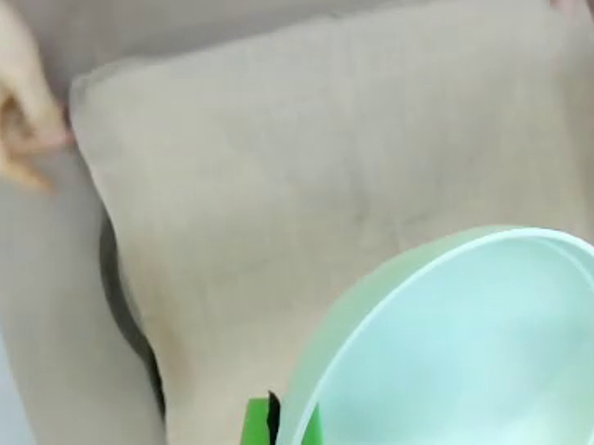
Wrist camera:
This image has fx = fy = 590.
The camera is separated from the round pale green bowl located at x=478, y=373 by 166 mm.
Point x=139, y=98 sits 412 mm from the camera.
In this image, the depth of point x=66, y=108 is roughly 409 mm.
